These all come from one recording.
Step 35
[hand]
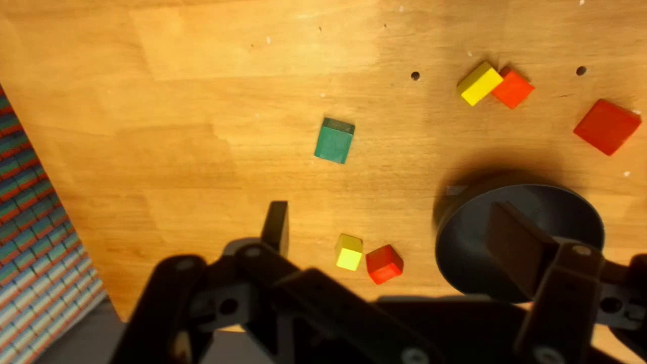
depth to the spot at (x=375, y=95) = 41.0 cm
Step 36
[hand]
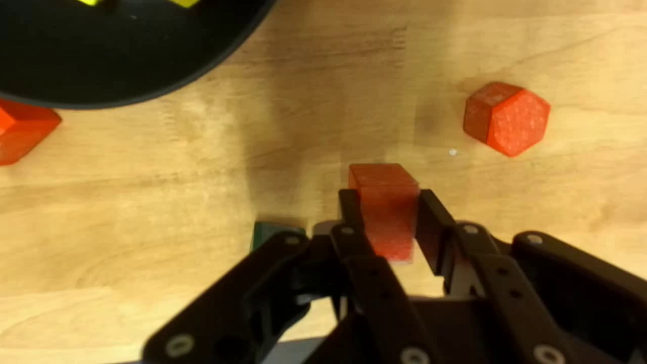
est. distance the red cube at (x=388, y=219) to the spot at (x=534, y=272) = 6.0 cm
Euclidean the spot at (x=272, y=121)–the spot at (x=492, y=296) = 15.7 cm
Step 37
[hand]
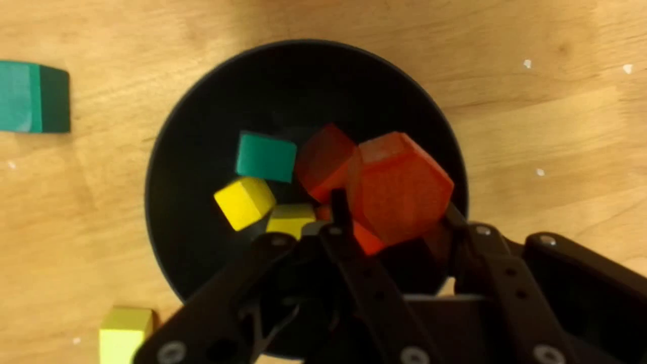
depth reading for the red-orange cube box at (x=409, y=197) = 14.1 cm
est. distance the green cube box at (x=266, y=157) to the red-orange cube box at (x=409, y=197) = 10.7 cm
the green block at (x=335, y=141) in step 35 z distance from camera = 41.4 cm
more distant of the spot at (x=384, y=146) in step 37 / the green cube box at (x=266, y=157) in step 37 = the green cube box at (x=266, y=157) in step 37
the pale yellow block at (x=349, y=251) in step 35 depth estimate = 49.3 cm
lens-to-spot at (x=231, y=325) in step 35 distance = 11.5 cm
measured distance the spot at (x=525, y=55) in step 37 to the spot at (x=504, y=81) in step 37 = 2.2 cm
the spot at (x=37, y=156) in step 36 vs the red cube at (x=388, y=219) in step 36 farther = the spot at (x=37, y=156) in step 36
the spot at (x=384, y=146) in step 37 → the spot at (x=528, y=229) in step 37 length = 18.7 cm
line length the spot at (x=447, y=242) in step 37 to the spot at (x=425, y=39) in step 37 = 16.2 cm
